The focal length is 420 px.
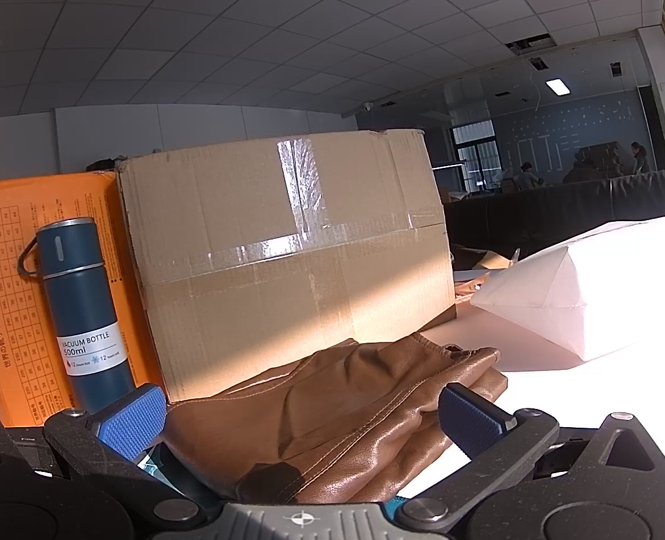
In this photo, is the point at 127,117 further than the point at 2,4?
Yes

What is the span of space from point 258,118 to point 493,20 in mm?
3057

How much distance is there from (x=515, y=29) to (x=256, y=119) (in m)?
3.29

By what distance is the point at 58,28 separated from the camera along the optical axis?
2080mm

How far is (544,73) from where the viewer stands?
500.5 cm

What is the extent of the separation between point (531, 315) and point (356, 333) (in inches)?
8.52

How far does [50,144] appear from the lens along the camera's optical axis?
3288 mm

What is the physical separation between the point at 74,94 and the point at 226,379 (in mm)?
3946

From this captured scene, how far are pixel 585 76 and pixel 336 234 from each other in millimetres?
6616

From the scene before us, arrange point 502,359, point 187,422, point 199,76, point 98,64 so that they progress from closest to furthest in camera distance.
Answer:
point 187,422 < point 502,359 < point 98,64 < point 199,76

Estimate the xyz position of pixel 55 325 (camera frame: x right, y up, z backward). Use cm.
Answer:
(-25.8, -5.1, -33.4)

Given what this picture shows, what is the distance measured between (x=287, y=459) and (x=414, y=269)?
382 mm

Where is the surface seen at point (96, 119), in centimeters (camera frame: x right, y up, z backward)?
(-232.6, 153.4, -357.5)

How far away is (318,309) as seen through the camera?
498mm

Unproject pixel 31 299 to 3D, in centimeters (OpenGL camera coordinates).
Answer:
(-30.0, -2.8, -34.7)

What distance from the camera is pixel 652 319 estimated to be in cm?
32.0

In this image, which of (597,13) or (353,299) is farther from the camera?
(597,13)

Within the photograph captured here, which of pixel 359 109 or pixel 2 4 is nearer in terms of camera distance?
pixel 2 4

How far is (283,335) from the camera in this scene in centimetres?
47.8

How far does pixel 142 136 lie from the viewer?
3952 millimetres

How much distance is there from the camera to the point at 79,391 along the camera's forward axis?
1.113 ft

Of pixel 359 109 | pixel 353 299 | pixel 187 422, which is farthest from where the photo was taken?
pixel 359 109

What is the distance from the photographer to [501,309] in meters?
0.49
